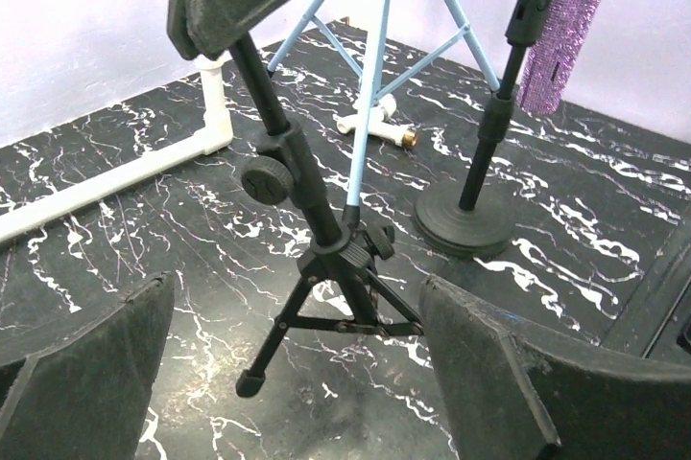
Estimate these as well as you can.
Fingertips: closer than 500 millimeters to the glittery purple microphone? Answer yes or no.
Yes.

